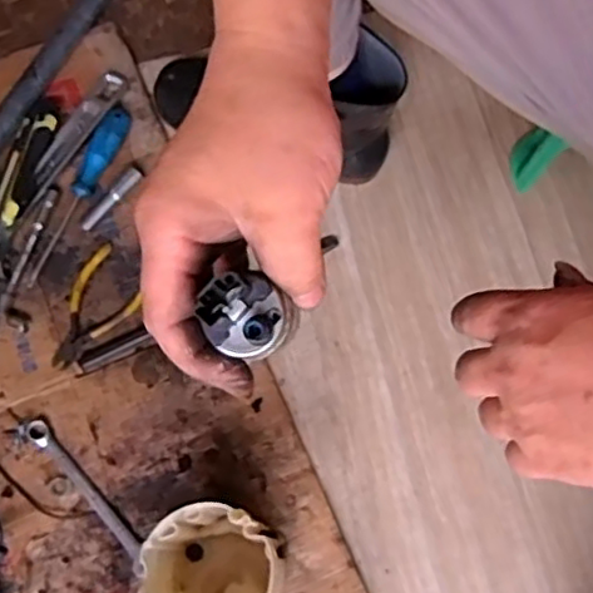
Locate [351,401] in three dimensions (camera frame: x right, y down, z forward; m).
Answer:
(0.052, 0.100, 0.715)

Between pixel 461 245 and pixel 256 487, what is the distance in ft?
1.02

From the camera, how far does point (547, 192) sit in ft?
2.57

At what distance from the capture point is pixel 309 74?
0.28 m

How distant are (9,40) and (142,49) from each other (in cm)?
14.5

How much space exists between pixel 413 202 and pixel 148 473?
0.37m

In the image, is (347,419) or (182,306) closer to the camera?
(182,306)

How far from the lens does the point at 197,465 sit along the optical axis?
69.6 cm

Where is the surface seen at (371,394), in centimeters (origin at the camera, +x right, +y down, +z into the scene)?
(7.1, 9.2, 71.2)

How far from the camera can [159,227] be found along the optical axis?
0.928 feet

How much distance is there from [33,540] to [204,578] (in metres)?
0.16

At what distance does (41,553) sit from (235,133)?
53.5 centimetres

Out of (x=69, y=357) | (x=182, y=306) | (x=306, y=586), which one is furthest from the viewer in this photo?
(x=69, y=357)

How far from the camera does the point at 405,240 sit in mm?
770

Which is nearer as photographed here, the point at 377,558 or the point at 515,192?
the point at 377,558

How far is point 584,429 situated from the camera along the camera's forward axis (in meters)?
0.30

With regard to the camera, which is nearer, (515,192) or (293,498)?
(293,498)

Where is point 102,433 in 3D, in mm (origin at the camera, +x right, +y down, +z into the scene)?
(-179, 127, 708)

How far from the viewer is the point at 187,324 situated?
0.29 meters

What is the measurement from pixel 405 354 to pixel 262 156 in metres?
0.47

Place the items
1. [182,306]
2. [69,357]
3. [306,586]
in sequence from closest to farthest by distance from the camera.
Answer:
[182,306] → [306,586] → [69,357]

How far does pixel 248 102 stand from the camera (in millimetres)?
276

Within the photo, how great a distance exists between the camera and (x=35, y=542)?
0.68 metres
